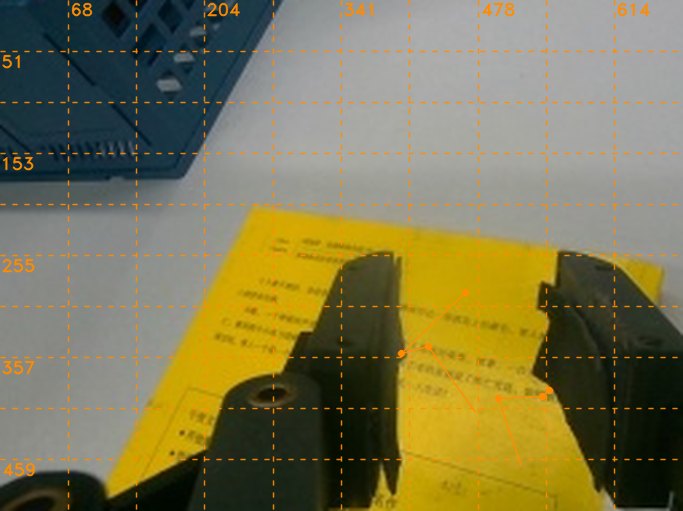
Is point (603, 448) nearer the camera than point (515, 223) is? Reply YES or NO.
YES
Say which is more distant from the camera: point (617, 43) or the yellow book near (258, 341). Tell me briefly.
It's point (617, 43).
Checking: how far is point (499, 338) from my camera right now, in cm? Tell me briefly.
Estimated at 16.1 cm.
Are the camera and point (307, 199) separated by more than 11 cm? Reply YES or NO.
YES
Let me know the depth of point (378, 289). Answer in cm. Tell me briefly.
Roughly 8.8 cm from the viewpoint.
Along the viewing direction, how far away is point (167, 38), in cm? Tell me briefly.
28.3 cm.
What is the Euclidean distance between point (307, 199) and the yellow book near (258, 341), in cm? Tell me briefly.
I get 7.8 cm.
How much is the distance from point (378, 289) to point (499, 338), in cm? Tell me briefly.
It's about 8.5 cm.
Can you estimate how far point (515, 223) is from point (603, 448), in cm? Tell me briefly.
I'd say 13.6 cm.
